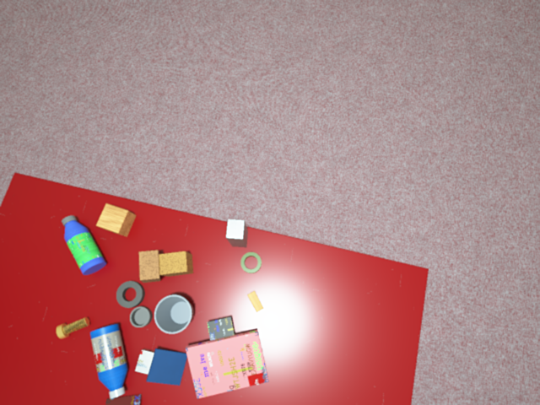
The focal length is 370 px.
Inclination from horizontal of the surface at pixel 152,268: 13°
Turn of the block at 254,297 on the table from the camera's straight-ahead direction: 30°
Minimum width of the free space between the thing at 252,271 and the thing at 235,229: 15 millimetres
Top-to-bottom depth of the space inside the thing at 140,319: 20 millimetres
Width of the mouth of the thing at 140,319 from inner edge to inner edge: 38 millimetres
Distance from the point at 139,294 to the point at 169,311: 78 millimetres
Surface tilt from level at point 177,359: 27°
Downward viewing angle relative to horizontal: 76°
